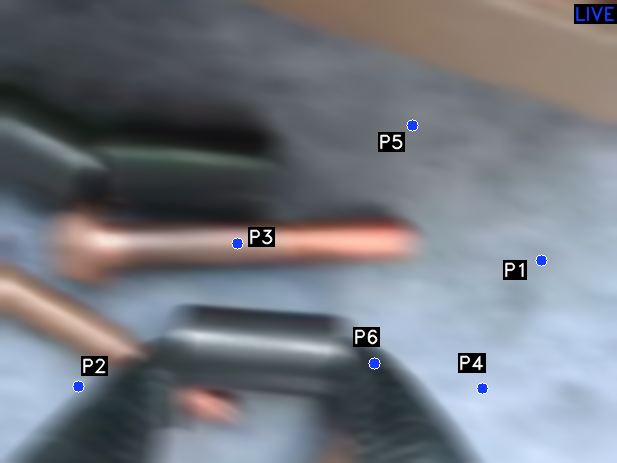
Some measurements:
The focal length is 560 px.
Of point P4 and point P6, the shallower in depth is point P6.
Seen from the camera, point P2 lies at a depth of 5 inches.
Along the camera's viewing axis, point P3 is 5 inches out.
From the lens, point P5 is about 5 inches away.
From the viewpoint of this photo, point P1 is 5 inches away.
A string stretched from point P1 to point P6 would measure 2 inches.
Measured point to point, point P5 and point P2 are 4 inches apart.
